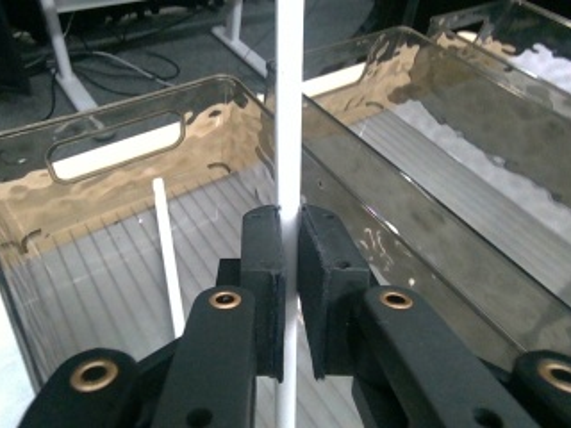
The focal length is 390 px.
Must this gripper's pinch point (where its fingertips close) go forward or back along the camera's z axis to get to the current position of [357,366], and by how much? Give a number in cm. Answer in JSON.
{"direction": "back", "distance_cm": 3.8}

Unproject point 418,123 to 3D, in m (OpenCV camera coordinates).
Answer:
(0.123, -0.084, 0.372)

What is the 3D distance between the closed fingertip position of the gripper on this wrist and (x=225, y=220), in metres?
0.15

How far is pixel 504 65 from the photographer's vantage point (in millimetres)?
324

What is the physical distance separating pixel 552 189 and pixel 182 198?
0.27 metres

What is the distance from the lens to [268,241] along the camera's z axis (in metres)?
0.09

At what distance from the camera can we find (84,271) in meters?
0.22

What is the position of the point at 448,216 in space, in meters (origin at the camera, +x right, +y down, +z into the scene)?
(0.080, 0.001, 0.198)

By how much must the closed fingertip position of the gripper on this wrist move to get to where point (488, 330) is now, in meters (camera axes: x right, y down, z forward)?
(0.081, 0.040, 0.049)

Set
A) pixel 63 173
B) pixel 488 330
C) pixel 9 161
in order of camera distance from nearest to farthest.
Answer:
pixel 488 330 → pixel 9 161 → pixel 63 173

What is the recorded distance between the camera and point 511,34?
0.45 meters

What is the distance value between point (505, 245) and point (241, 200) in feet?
0.64

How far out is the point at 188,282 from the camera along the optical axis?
22.8 centimetres

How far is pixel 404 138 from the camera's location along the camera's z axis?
36.2cm

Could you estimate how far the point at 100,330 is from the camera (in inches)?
7.90

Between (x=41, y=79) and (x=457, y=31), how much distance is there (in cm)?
154.1

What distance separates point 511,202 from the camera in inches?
12.86

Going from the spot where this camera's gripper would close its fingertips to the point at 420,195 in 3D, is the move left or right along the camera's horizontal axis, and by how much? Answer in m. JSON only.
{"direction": "right", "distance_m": 0.069}

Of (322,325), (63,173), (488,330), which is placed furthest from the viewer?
(63,173)

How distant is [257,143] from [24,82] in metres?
1.24

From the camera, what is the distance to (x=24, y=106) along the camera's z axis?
131.1 centimetres

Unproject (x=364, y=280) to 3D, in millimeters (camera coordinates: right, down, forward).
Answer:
(16, 13, 79)

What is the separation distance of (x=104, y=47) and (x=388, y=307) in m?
1.87

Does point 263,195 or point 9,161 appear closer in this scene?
point 9,161

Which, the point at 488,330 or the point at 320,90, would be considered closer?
the point at 488,330

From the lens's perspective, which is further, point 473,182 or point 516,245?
point 473,182

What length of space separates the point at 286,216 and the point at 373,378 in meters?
0.05
